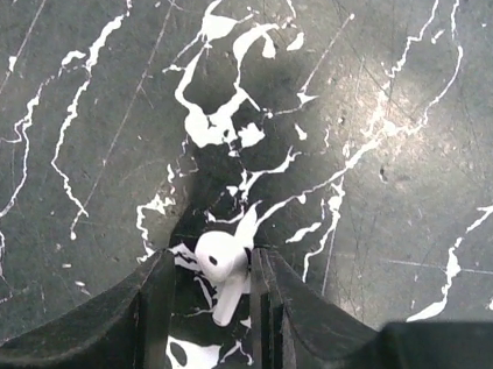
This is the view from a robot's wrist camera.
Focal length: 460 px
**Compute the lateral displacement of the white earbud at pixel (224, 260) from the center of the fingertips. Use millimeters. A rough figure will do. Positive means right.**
4

